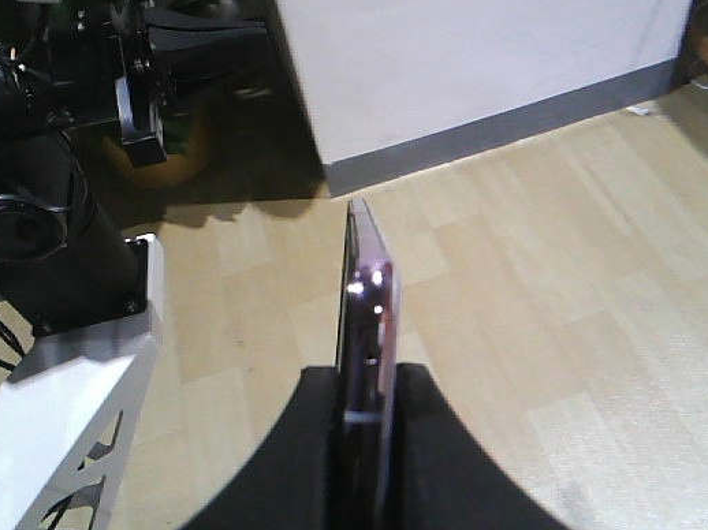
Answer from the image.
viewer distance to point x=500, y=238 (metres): 1.5
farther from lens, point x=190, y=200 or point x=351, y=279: point x=190, y=200
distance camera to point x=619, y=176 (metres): 1.6
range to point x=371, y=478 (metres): 0.1
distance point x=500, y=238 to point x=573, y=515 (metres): 0.6
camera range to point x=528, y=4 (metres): 1.4
